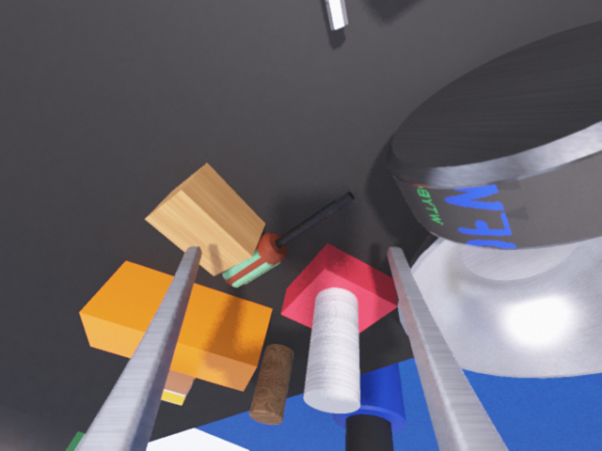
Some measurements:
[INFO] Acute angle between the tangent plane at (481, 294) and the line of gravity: 54°
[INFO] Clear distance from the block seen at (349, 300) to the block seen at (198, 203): 46 mm
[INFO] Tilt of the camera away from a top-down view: 39°
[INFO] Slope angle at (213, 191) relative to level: 90°
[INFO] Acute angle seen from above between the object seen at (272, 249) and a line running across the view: 44°
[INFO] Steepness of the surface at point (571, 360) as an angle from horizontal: 70°
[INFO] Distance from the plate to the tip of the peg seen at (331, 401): 65 mm
